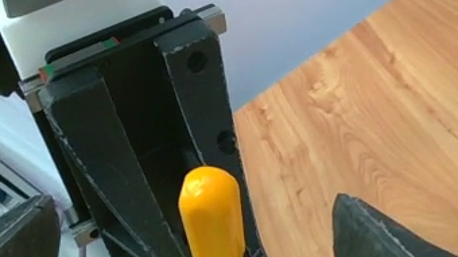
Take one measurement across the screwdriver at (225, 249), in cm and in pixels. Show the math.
Actual size ≈ 1.7 cm
Opposite edges: (192, 254), (245, 247)
Size in pixels = √((245 - 192)² + (254 - 247)²) = 53 px
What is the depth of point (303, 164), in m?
0.671
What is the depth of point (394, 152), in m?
0.596
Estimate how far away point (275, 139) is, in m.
0.735
